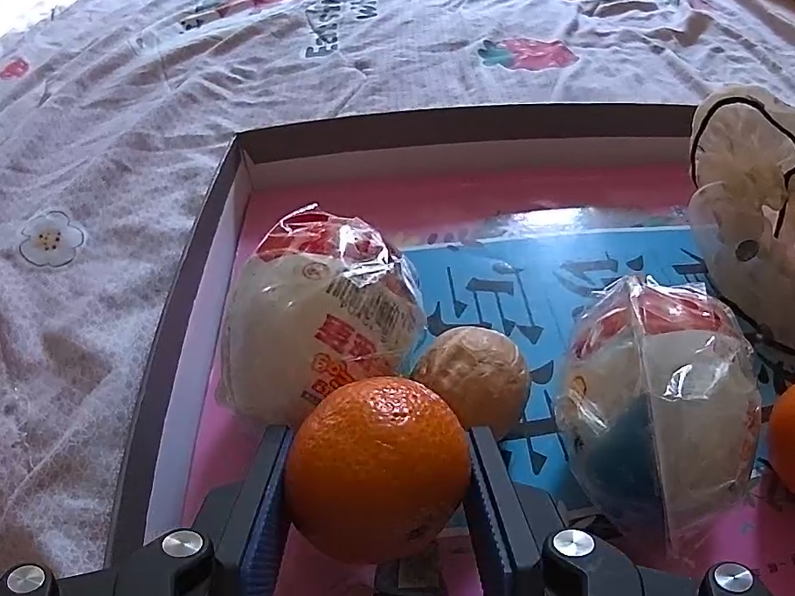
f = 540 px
the orange at 380,457 distance from lens: 4 inches.
